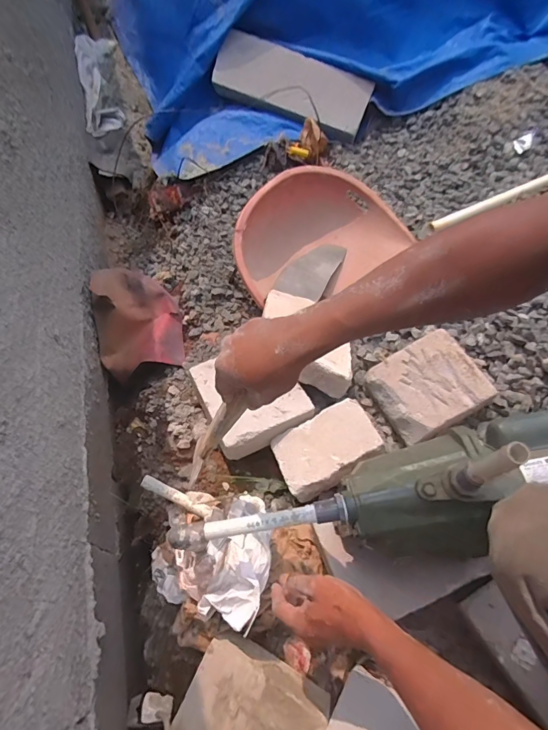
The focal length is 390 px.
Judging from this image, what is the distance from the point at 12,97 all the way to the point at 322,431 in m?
0.867

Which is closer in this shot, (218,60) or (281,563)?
(281,563)

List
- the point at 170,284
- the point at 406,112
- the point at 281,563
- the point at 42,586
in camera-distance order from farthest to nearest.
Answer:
the point at 406,112
the point at 170,284
the point at 281,563
the point at 42,586

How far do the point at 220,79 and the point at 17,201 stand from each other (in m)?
0.938

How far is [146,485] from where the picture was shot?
0.725 m

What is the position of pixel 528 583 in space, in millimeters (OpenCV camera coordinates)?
(190, 163, 292)

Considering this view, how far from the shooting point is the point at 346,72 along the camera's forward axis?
4.083 ft

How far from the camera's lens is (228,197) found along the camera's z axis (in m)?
1.205

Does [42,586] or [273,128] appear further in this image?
[273,128]

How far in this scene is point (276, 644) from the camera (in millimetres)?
648

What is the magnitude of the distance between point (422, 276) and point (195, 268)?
2.948 feet

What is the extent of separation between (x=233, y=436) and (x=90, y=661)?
39.3 centimetres

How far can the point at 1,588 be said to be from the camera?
1.368 feet

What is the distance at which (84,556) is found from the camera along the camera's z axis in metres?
0.645

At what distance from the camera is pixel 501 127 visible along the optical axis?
1.067 m

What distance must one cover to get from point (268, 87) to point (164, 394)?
3.509 feet

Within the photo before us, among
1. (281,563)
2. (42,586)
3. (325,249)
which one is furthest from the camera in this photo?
(325,249)

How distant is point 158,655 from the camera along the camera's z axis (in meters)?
0.724

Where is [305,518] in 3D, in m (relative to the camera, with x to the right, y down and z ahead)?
(0.041, 0.204, 0.521)

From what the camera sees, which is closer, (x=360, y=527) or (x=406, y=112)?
(x=360, y=527)

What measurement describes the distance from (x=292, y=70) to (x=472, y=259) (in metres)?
1.282

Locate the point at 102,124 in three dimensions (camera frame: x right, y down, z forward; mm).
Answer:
(-659, -926, 1507)

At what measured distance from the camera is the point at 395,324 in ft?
1.109
